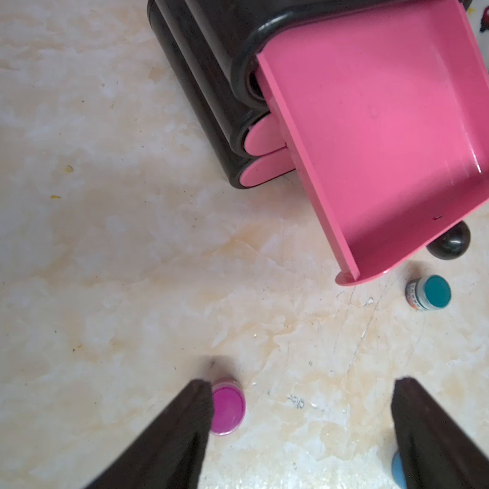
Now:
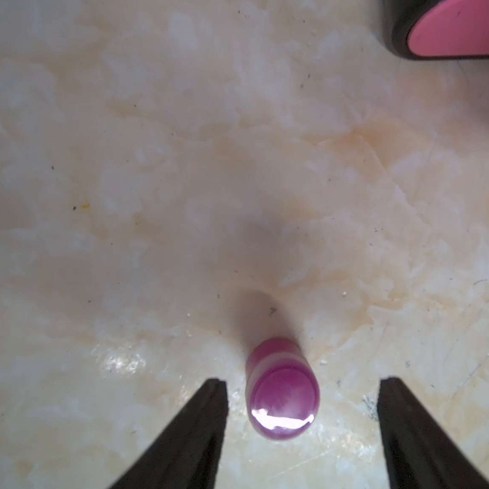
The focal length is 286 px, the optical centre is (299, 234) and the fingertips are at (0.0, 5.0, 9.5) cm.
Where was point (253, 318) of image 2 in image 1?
[201, 373]
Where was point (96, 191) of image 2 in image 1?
[84, 335]
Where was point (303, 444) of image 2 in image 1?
[257, 442]
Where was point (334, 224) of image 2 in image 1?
[236, 296]
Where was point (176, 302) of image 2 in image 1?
[149, 382]
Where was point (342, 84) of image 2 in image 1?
[217, 215]
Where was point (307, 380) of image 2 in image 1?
[239, 400]
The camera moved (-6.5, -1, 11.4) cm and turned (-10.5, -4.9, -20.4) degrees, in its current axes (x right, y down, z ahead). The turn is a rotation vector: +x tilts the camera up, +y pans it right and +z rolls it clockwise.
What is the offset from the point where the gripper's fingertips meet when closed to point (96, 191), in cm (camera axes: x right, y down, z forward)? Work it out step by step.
In image 1: (84, 335)
Lens distortion: small
Without the rotation = (84, 335) rotated by (10.5, 4.9, 20.4) degrees = (113, 207)
Disparity in x = 113 − 96 = 17 px
Pixels from centre = 113 − 299 = -186 px
Depth = (focal length × move right − pixels from centre × move ahead) ÷ disparity = (286 × (-6.5) − (-186) × 11.4) ÷ 17 = (-1859 − (-2120.4)) ÷ 17 = 261.4 ÷ 17 = 15.4 cm
Right of the camera ≈ -11.0 cm
Down from the camera ≈ -2.1 cm
From the fingertips = (right, down, depth) − fingertips = (-11.0, -2.1, 15.4) − (0.0, 5.0, 9.5) = (-11.0, -7.1, 5.9) cm
Between the fingers? no
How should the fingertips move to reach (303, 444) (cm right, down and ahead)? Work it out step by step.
In image 1: (257, 442)
Lens distortion: small
Without the rotation = (257, 442) rotated by (10.5, 4.9, 20.4) degrees = (231, 349)
Disparity in y = 349 − 444 = -95 px
Pixels from centre = 349 − 234 = 115 px
Depth = (focal length × move down − pixels from centre × move ahead) ÷ disparity = (286 × (-1) − 115 × 11.4) ÷ (-95) = (-286 − 1311) ÷ (-95) = -1597 ÷ (-95) = 16.8 cm
Right of the camera ≈ 0.2 cm
Down from the camera ≈ 11.6 cm
From the fingertips = (right, down, depth) − fingertips = (0.2, 11.6, 16.8) − (0.0, 5.0, 9.5) = (0.2, 6.6, 7.3) cm
Between the fingers? no
